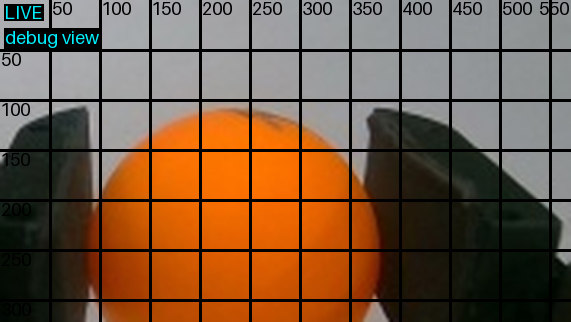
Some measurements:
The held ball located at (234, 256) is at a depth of 3.3 inches.
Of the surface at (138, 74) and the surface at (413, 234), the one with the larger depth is the surface at (138, 74).
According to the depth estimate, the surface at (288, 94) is 10.7 inches from the camera.
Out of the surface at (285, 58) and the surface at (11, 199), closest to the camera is the surface at (11, 199).
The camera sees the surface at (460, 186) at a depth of 3.5 inches.
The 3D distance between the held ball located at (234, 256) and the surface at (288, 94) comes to 7.5 inches.
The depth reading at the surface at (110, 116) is 9.6 inches.
